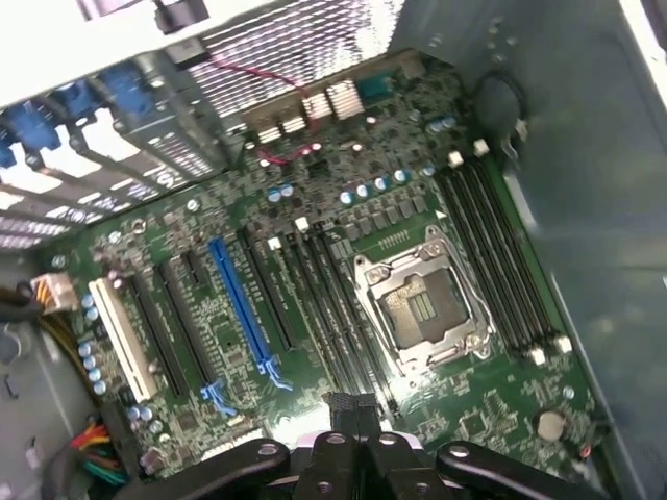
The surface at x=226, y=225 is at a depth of 28.9 cm.
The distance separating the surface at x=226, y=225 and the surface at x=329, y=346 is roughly 11.2 cm.
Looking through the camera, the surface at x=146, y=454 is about 27.6 cm away.
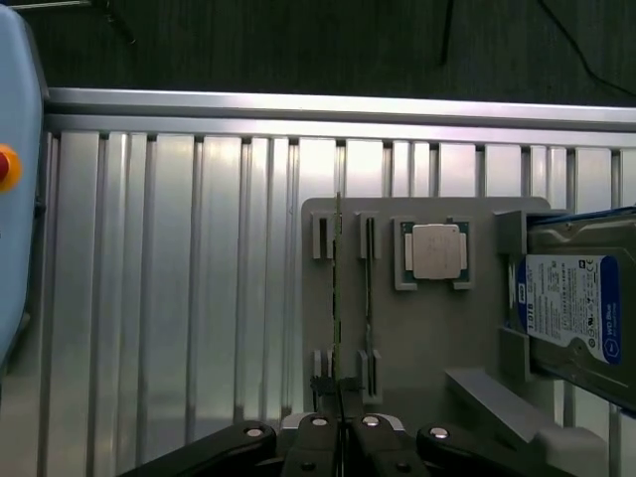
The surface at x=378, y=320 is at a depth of 31.8 cm.
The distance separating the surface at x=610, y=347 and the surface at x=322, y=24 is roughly 122.9 cm.
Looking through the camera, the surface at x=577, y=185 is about 33.5 cm away.
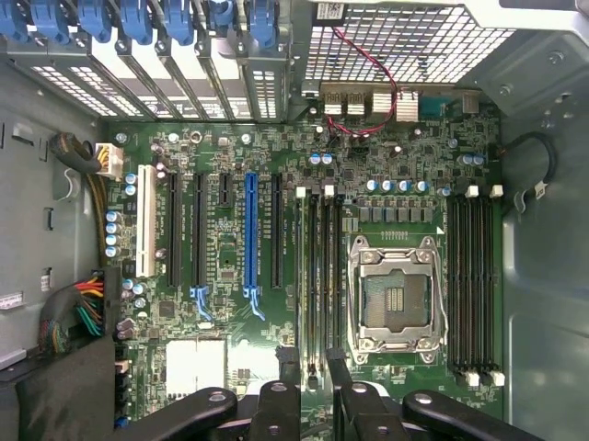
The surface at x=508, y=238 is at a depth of 29.6 cm.
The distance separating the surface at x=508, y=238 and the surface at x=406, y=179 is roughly 9.7 cm.
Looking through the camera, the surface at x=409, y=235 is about 29.6 cm away.
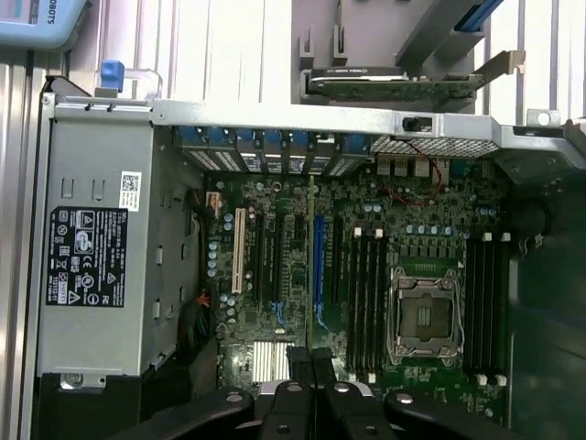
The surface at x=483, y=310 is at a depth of 37.9 cm.
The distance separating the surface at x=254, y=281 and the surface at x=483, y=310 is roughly 24.5 cm.
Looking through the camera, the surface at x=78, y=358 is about 22.9 cm away.
